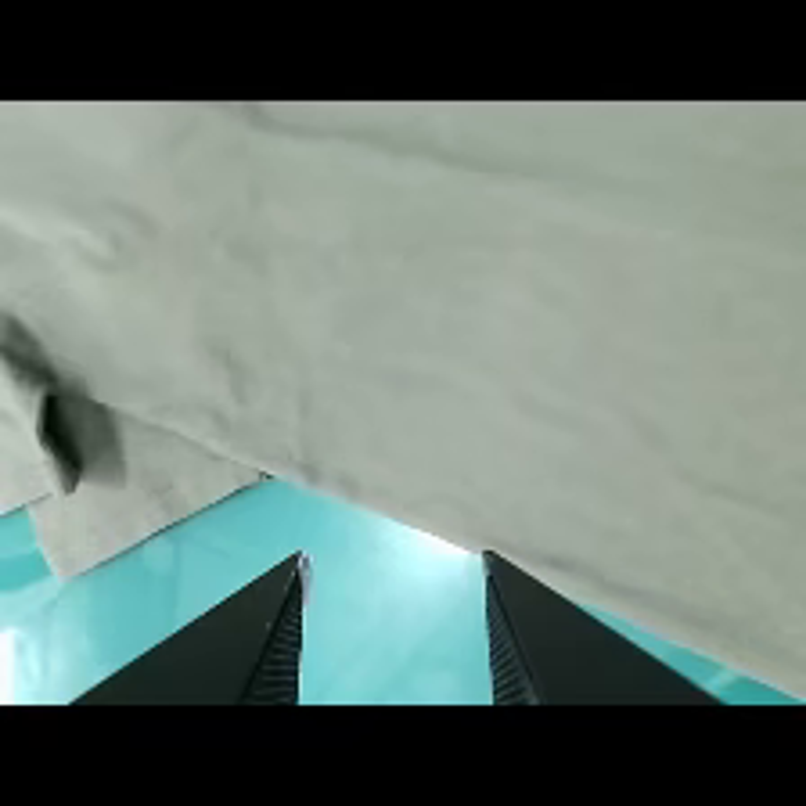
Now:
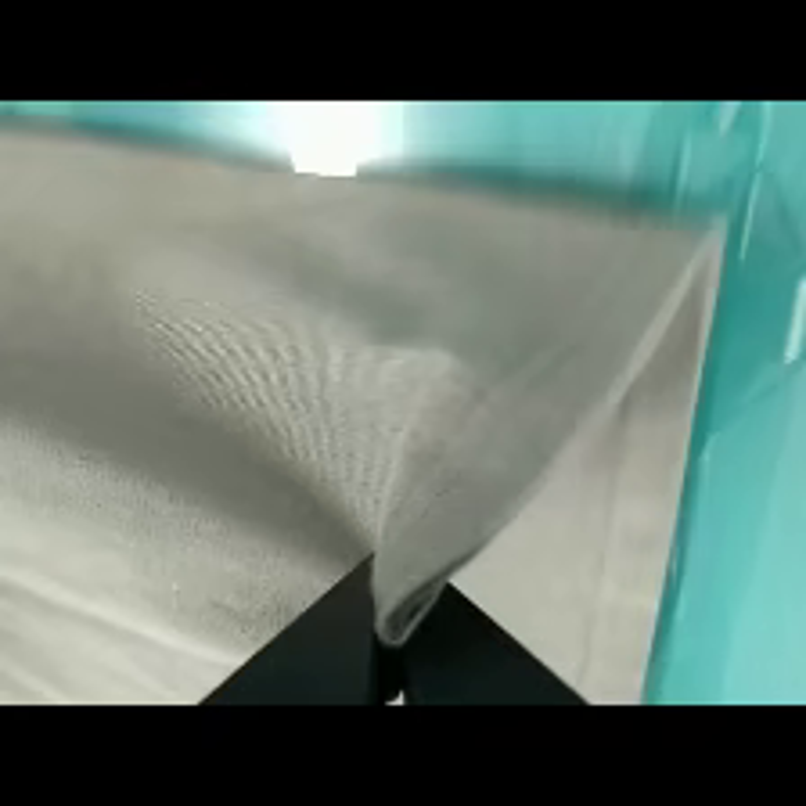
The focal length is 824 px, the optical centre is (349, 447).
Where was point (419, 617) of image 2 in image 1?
on the gripper
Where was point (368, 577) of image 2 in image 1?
on the gripper
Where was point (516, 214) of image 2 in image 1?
out of view
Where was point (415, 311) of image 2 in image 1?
out of view
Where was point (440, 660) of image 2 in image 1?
on the gripper
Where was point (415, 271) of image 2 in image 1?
out of view
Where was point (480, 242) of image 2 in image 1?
out of view
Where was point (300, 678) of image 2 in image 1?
on the gripper
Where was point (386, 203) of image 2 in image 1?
out of view
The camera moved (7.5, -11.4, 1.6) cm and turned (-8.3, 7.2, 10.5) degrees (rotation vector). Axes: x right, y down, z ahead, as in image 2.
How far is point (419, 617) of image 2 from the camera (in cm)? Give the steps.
Same point in image 1: it moves with the camera, so can't triangulate
Depth by eye ≈ 13.5 cm
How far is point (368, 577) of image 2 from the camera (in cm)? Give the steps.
Same point in image 1: it moves with the camera, so can't triangulate
Depth by eye ≈ 15.2 cm
